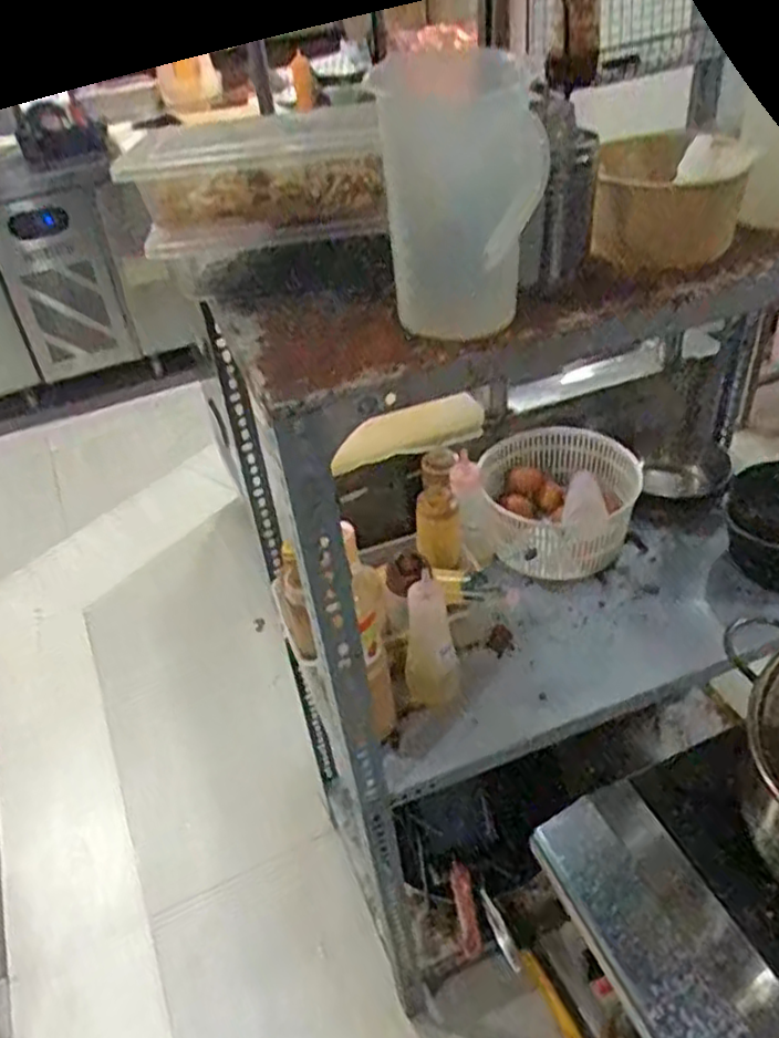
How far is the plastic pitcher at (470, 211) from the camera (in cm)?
60.2
